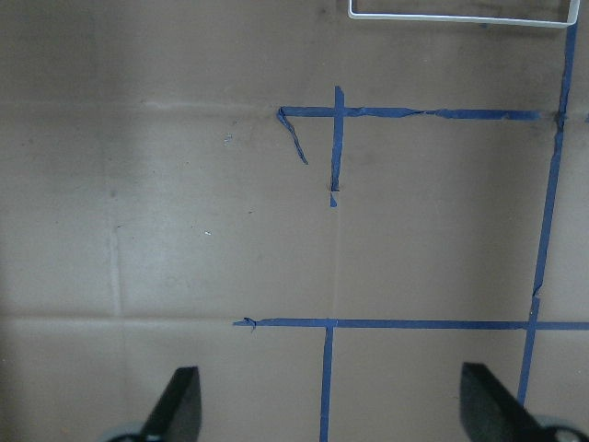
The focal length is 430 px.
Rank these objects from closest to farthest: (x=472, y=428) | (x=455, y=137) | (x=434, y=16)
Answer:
1. (x=472, y=428)
2. (x=434, y=16)
3. (x=455, y=137)

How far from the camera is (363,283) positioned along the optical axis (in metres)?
0.495

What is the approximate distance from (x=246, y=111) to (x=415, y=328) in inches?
12.39

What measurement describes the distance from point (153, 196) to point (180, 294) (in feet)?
0.383

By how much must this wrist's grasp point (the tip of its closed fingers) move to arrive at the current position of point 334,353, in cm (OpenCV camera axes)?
(3.4, 10.0, 35.2)

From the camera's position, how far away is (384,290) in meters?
0.497

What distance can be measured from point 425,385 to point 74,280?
0.434 meters

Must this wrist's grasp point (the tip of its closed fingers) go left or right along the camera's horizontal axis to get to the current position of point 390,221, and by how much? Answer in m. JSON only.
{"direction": "right", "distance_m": 0.094}

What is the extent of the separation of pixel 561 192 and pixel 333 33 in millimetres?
306

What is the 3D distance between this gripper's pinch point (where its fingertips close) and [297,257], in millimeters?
329

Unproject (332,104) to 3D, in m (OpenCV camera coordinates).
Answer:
(0.038, -0.124, 0.454)

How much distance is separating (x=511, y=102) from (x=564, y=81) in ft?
0.195

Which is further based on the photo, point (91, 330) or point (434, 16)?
point (91, 330)

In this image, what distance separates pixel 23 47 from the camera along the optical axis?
0.439m

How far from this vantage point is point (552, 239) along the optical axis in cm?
48.6

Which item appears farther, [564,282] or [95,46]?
[564,282]

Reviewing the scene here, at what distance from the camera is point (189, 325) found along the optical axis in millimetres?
504

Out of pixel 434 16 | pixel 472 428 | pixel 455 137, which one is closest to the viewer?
pixel 472 428

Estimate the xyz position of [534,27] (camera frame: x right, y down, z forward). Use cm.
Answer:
(24.6, -20.0, 44.0)

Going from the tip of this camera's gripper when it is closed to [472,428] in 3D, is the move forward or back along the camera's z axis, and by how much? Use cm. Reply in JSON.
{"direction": "back", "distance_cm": 2.5}

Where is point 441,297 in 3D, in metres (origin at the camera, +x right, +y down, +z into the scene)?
(0.169, 0.090, 0.499)

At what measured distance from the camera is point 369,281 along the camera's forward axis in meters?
0.494

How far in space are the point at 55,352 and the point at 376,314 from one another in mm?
385

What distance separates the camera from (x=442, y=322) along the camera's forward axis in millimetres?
504

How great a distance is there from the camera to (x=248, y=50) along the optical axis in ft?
1.451

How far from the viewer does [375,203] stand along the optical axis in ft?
1.563

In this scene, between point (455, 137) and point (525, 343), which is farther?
point (525, 343)
